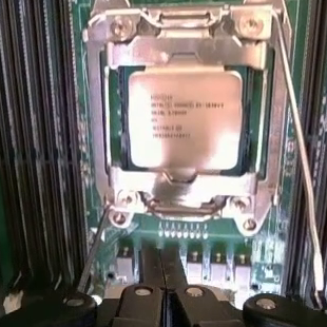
Q1. I'm curious how wide the cpu at (183, 116) is. Answer in mm. No need to be exact.
A1. 43 millimetres

